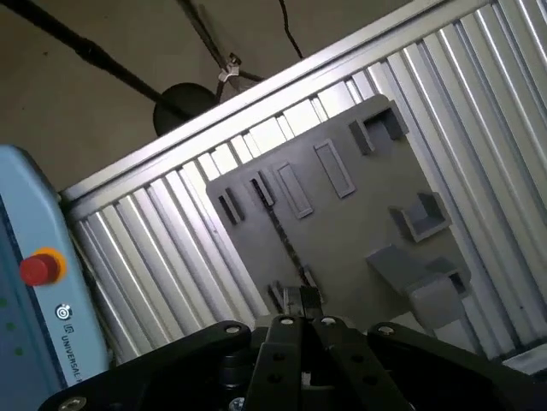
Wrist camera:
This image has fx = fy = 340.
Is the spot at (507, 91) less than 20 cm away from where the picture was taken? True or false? False
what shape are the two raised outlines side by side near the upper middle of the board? long, narrow rectangles
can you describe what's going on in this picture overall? a grey plastic board with slots and raised holders sits on a ribbed metal surface, with black gripper parts at the bottom edge. a light blue device with a red button is on the left, and a floor with a dark stand and cables shows at the top.
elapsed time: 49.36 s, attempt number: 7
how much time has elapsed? 49.36 s
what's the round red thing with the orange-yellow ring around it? an emergency stop button
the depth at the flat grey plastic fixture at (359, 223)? 34.7 cm
